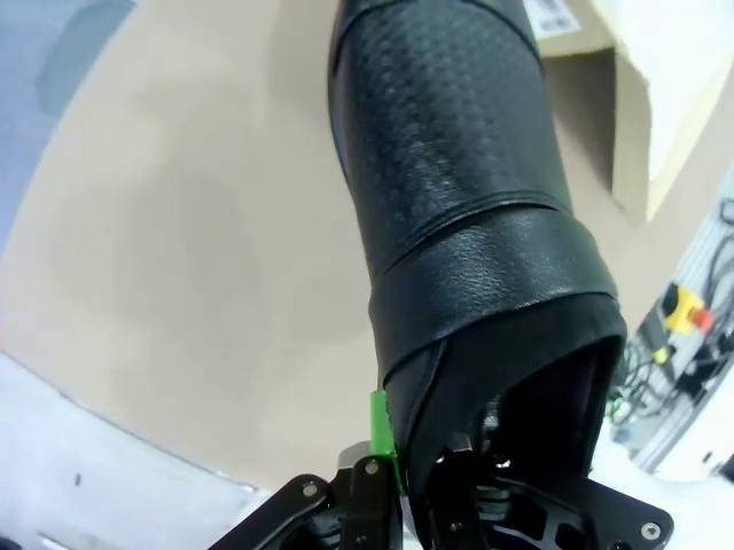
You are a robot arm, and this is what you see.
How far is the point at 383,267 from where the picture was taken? approximately 4.2 inches
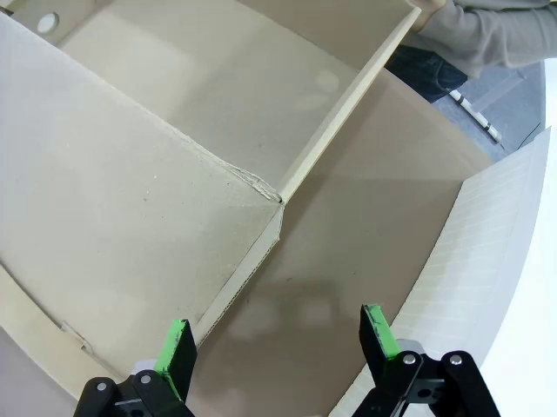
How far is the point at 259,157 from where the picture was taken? approximately 10.1 inches
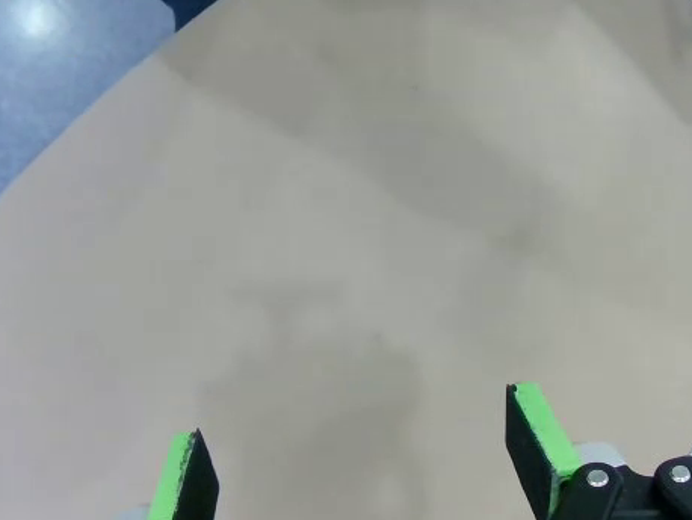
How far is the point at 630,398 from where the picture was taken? approximately 16.7 inches
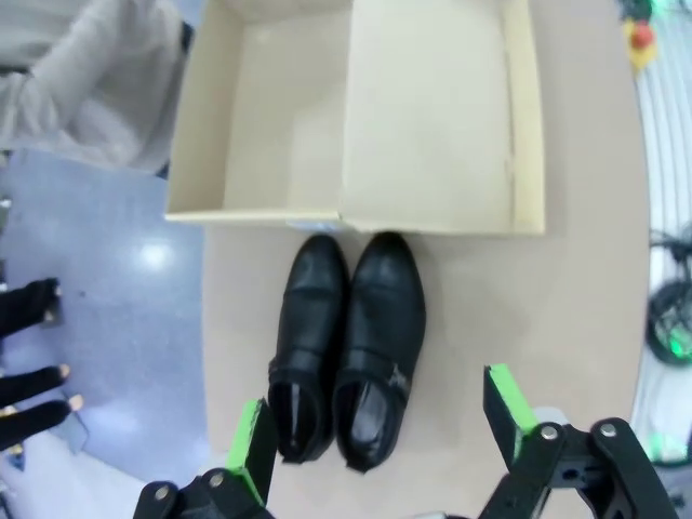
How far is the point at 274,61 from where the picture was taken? approximately 19.8 inches
